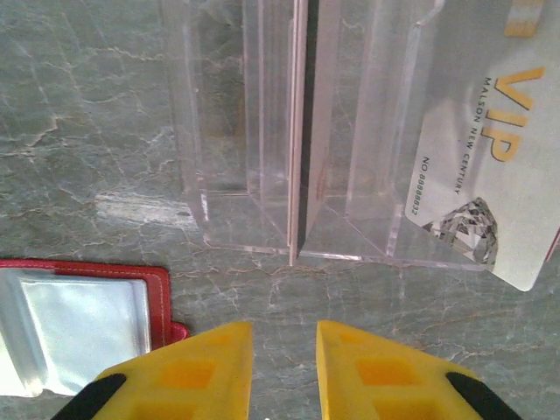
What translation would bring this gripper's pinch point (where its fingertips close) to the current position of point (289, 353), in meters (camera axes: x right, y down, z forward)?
(0.003, 0.061, 0.132)

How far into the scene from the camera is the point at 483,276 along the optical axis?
0.20m

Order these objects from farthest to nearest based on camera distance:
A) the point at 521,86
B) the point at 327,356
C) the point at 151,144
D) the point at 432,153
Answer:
the point at 151,144 → the point at 432,153 → the point at 521,86 → the point at 327,356

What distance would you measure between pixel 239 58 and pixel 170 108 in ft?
0.12

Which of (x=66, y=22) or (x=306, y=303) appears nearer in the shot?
(x=66, y=22)

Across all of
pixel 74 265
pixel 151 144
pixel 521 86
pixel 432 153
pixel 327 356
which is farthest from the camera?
pixel 74 265

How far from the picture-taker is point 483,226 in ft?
0.37

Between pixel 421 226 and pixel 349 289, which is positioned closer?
pixel 421 226

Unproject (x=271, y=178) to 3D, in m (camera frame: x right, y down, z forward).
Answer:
(-0.006, -0.014, 0.165)

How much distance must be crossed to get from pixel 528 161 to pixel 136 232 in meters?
0.17

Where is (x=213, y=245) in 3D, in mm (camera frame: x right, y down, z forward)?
(-38, 20, 182)

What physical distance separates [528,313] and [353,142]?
174mm

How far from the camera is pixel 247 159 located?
160 mm

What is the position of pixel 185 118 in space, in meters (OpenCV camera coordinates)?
(-0.043, -0.039, 0.150)

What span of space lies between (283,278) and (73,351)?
0.431 feet

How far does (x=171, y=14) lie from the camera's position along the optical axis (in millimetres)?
131

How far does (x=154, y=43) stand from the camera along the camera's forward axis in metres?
0.14

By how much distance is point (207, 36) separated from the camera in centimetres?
13.6

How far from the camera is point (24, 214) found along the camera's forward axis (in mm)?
168

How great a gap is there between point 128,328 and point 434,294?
0.18m

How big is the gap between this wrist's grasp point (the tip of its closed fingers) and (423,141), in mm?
88

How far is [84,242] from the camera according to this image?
0.581 ft

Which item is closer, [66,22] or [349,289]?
[66,22]

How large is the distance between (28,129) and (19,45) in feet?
0.11

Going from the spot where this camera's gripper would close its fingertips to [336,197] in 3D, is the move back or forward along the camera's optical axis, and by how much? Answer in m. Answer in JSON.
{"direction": "forward", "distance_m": 0.074}

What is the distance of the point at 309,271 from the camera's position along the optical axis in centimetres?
19.4

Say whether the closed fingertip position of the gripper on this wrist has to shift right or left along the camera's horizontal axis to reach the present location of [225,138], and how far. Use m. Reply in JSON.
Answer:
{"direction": "left", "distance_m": 0.027}
